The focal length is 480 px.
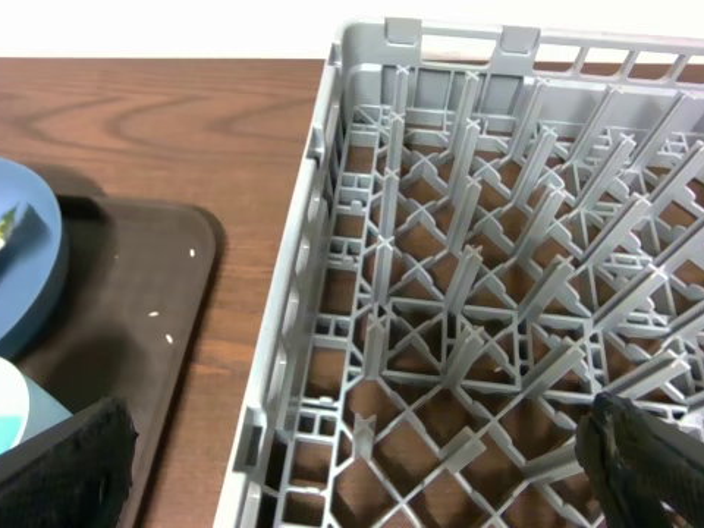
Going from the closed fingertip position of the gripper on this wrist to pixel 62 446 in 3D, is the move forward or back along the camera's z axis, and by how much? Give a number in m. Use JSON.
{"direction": "back", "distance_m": 0.023}

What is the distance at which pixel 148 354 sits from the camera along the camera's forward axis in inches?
13.49

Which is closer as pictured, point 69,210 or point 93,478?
point 93,478

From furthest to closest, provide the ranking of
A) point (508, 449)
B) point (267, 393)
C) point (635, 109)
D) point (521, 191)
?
point (635, 109), point (521, 191), point (508, 449), point (267, 393)

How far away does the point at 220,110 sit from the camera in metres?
0.47

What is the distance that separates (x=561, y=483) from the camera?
0.962 feet

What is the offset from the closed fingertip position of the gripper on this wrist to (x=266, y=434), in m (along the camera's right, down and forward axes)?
(-0.043, 0.053, 0.149)

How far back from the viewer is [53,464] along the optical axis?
69 millimetres

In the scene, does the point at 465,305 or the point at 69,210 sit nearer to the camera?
the point at 465,305

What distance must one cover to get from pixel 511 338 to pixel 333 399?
0.13m

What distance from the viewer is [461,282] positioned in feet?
1.00

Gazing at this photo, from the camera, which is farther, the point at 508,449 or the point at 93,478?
the point at 508,449

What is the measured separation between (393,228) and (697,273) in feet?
0.78

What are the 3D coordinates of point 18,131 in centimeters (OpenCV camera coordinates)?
(-32.7, -13.0, 46.0)

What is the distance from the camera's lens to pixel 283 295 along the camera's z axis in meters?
0.26

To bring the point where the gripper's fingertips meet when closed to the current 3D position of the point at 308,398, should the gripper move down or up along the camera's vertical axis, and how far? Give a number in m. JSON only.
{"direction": "down", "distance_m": 0.053}

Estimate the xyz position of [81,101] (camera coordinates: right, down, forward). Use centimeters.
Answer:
(-27.7, -16.6, 48.2)

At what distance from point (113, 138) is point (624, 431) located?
488 millimetres

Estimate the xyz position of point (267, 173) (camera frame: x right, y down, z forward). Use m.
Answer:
(-0.076, -0.082, 0.433)

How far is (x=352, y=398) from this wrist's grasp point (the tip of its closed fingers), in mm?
228

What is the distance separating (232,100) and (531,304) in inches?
13.82

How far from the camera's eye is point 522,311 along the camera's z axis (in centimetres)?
33.4

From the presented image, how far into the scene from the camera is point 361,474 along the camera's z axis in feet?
0.97

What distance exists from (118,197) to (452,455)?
346 millimetres

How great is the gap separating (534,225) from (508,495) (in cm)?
17.4

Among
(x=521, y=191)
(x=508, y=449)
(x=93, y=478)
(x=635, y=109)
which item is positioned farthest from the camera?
(x=635, y=109)

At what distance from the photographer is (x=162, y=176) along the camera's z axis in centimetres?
43.1
